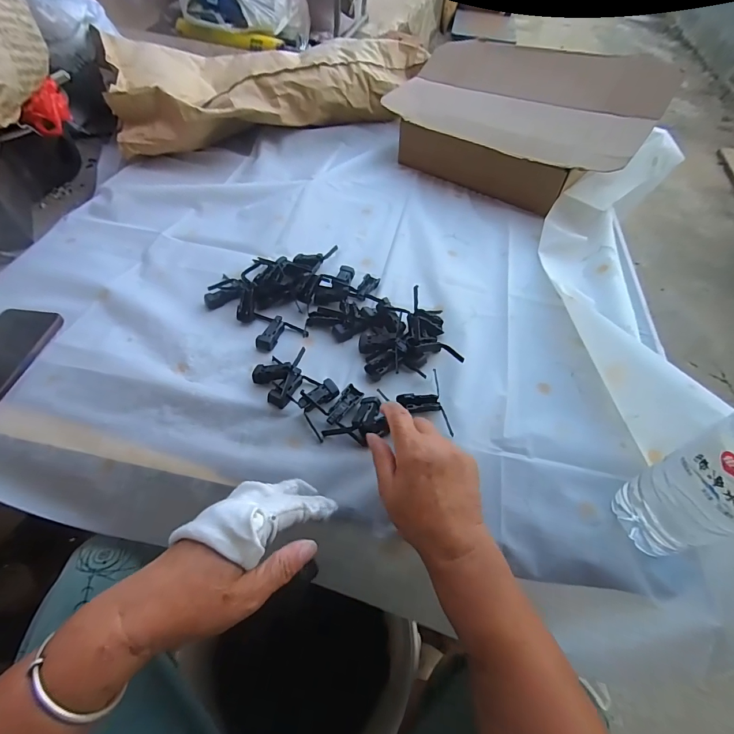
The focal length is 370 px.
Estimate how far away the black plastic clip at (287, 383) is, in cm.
42.6
